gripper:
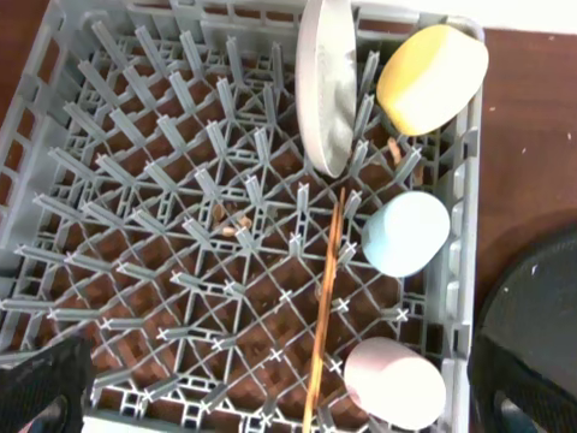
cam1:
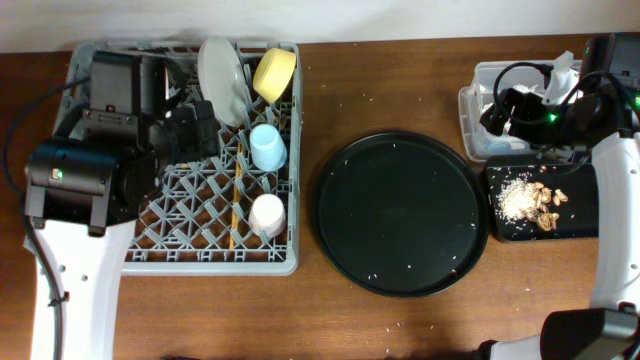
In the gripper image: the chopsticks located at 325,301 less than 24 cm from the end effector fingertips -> no
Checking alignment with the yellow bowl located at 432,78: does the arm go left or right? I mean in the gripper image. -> right
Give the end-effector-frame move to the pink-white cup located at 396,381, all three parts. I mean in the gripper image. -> right by 9.4 cm, down by 19.2 cm and forward by 15.9 cm
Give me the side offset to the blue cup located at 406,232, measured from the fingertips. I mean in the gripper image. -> right by 10.8 cm
